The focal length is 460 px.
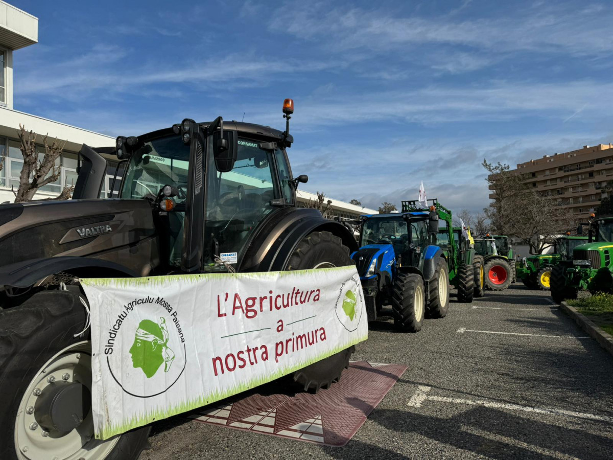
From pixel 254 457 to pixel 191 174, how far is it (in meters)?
2.13

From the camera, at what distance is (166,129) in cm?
412

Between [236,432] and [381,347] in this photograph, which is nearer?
[236,432]

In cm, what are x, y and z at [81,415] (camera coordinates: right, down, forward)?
(-126, 104, 258)

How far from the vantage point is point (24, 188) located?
32.3 feet

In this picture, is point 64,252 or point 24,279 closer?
point 24,279

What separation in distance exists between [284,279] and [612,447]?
107 inches

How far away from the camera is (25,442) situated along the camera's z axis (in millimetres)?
2373

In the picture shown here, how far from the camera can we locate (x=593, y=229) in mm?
13445

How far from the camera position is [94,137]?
1912cm

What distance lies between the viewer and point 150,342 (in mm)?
2805

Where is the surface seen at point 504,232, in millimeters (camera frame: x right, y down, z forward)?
(17453, 202, 40625)

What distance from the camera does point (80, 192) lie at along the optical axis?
169 inches

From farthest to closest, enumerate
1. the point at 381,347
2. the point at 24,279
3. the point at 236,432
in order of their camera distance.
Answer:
the point at 381,347 → the point at 236,432 → the point at 24,279

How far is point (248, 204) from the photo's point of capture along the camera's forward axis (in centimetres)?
424

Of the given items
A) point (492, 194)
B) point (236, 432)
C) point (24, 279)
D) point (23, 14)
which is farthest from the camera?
point (492, 194)

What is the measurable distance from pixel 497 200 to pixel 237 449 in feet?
143

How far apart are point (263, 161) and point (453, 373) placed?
3212 millimetres

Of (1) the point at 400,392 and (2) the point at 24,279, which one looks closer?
(2) the point at 24,279

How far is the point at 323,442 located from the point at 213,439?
838 mm

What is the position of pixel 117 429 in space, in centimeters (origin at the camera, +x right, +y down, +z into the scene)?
(-106, 112, 260)

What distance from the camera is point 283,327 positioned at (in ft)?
13.1

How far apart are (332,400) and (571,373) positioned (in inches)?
117
